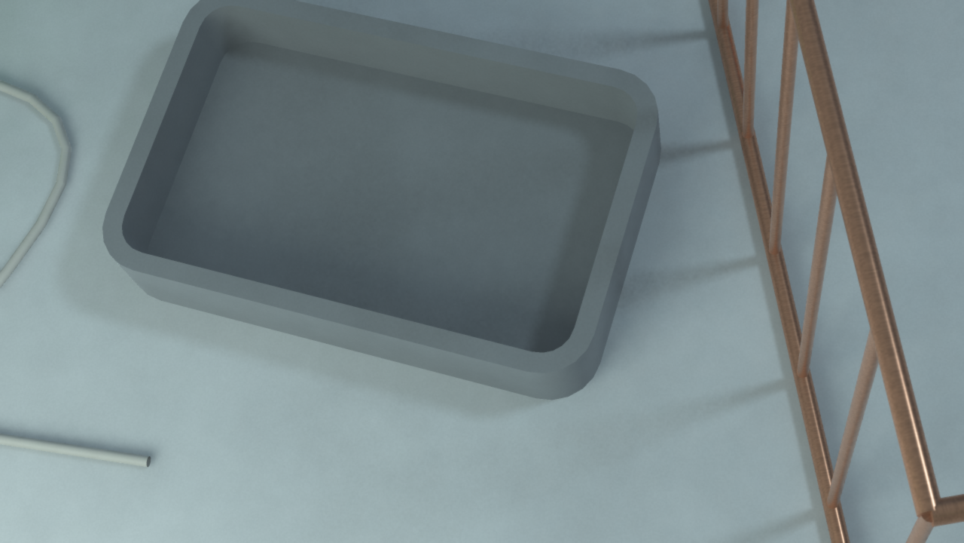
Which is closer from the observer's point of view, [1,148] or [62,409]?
[62,409]

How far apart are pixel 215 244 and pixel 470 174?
0.10 metres

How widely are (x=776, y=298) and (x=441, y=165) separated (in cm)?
13.1

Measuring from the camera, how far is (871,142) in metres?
0.60

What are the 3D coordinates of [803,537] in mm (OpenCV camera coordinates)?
(106, 88, 557)

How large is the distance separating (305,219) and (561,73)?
0.11 metres

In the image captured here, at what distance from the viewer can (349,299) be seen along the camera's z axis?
60.5cm

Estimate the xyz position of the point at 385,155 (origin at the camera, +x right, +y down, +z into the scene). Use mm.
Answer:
(-36, -43, 624)

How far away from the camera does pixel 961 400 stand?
1.857 feet

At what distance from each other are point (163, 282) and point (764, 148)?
220mm

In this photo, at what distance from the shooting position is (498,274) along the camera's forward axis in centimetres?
60.1

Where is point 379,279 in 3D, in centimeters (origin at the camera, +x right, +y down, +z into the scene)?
(-3.7, 0.3, 60.6)

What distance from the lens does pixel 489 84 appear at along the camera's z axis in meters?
0.62

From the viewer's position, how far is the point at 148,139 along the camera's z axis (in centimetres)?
60.8

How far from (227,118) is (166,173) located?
0.108 ft

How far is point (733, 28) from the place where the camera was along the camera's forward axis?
627 mm

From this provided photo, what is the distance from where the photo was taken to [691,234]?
60.0 cm

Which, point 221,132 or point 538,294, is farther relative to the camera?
point 221,132

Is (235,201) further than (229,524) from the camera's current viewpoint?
Yes

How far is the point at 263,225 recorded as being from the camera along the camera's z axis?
620 mm

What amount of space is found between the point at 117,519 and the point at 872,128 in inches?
11.90
